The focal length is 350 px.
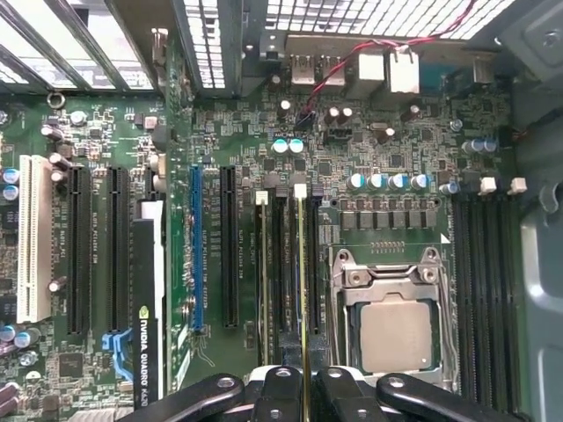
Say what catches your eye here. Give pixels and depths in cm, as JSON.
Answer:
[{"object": "processor socket", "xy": [395, 321], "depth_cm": 20.4}]

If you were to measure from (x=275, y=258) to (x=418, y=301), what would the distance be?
0.090 metres

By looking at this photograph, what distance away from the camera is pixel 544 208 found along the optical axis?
0.208m

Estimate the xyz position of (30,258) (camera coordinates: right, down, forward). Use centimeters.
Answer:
(-12.8, 2.2, 17.7)

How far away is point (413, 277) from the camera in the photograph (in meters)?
0.210

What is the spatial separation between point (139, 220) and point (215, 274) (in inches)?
3.10

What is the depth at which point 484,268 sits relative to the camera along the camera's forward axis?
0.218 m

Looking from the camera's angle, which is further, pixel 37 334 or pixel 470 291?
pixel 470 291

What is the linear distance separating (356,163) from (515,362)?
159mm

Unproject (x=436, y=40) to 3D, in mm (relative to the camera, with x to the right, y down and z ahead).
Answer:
(84, -94, 185)

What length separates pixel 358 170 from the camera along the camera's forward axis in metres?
0.214

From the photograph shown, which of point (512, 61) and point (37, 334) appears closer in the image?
point (37, 334)

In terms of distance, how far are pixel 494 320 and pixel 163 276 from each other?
0.200 metres

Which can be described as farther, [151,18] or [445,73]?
[445,73]

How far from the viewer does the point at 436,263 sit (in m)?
0.214

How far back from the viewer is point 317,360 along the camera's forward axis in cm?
13.9

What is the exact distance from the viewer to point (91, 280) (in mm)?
192

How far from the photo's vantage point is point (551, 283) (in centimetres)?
20.9
